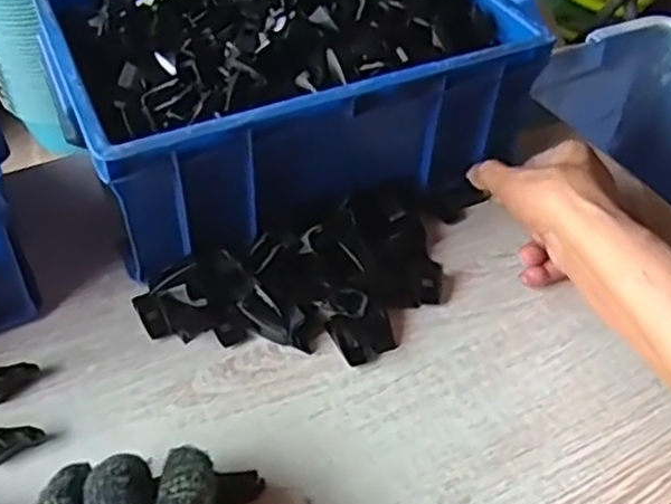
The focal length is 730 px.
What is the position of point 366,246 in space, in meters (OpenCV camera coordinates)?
(0.022, -0.004, 0.514)

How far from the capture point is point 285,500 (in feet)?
1.354

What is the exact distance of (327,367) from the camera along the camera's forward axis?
479 mm

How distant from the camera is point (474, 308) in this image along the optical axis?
51.2 centimetres

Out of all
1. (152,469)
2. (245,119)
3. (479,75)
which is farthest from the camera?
(479,75)

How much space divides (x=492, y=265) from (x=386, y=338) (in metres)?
0.111

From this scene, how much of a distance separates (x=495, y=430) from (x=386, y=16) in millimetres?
300

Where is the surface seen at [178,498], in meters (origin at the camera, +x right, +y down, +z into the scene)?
(-0.075, 0.117, 0.348)

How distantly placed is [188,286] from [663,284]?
29.1cm

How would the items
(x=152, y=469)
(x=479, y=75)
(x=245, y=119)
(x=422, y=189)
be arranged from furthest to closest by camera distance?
(x=422, y=189)
(x=479, y=75)
(x=245, y=119)
(x=152, y=469)

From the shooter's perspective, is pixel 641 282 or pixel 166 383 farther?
pixel 166 383

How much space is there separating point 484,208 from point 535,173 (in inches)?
3.78

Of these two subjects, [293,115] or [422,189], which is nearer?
[293,115]

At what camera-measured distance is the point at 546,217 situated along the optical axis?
1.565 ft

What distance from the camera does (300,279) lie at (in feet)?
1.632

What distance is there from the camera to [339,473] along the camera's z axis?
1.406 ft

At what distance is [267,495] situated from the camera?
0.412 metres

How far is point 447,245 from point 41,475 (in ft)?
1.043

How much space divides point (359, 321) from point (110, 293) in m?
0.177

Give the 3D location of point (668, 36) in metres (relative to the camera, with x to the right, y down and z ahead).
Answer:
(0.412, -0.268, 0.908)

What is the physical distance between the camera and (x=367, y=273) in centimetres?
50.8

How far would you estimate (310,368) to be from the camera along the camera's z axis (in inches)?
18.87
